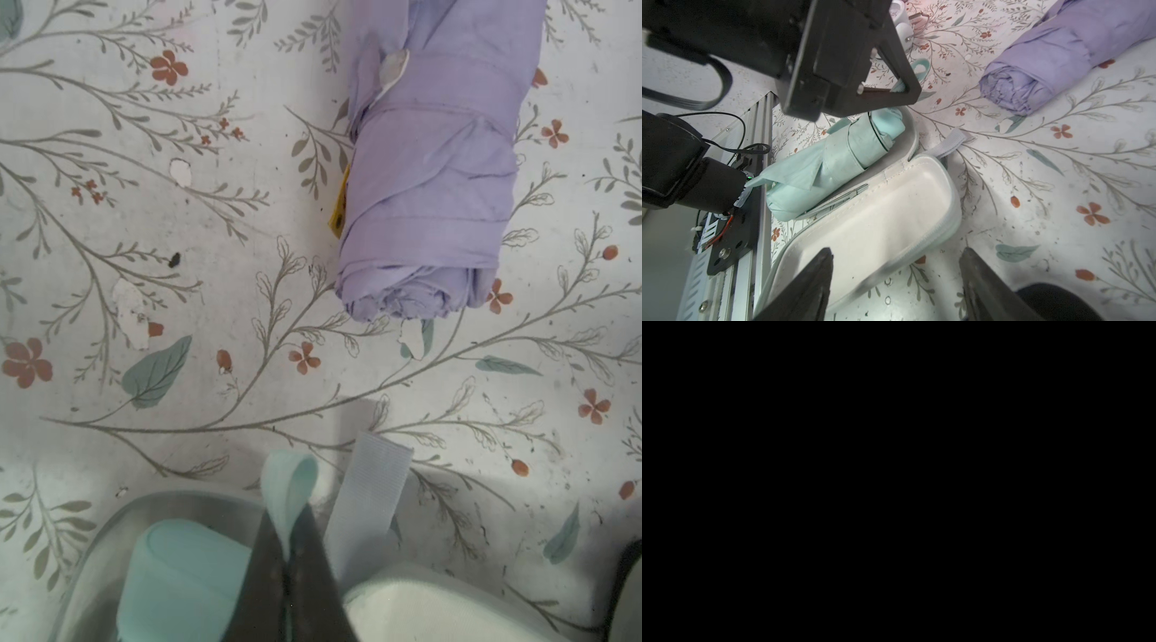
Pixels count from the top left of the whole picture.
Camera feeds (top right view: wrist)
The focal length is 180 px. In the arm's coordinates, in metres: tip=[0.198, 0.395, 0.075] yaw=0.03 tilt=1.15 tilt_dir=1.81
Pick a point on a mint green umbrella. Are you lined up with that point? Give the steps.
Mint green umbrella: pixel (820, 172)
Spot straight below the gripper: (928, 272)
Gap right in the picture ≈ -0.091 m
Gap up in the picture ≈ 0.080 m
Picture right, in the arm's axes = (cos(yaw), sin(yaw)) = (cos(0.03), sin(0.03)) = (1.000, 0.030)
Picture up, in the arm's axes = (-sin(yaw), cos(yaw)) = (-0.030, 1.000)
Move = gap right * picture right + gap up * picture up = -0.091 * (1.000, 0.030) + 0.080 * (-0.030, 1.000) = (-0.093, 0.077) m
New position = tip + move = (0.198, 0.395) + (-0.093, 0.077) = (0.105, 0.472) m
Distance to move = sqrt((-0.093)^2 + 0.077^2) = 0.121 m
Lined up (within 0.02 m)? 0.121 >= 0.02, so no
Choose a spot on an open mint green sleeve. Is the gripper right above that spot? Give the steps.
Open mint green sleeve: pixel (881, 219)
Spot straight below the gripper: (928, 272)
Gap right in the picture ≈ -0.037 m
Gap up in the picture ≈ 0.039 m
Picture right, in the arm's axes = (cos(yaw), sin(yaw)) = (cos(0.03), sin(0.03)) = (1.000, 0.030)
Picture up, in the arm's axes = (-sin(yaw), cos(yaw)) = (-0.030, 1.000)
Move = gap right * picture right + gap up * picture up = -0.037 * (1.000, 0.030) + 0.039 * (-0.030, 1.000) = (-0.038, 0.038) m
New position = tip + move = (0.198, 0.395) + (-0.038, 0.038) = (0.160, 0.433) m
Distance to move = sqrt((-0.038)^2 + 0.038^2) = 0.054 m
Lined up (within 0.02 m)? 0.054 >= 0.02, so no
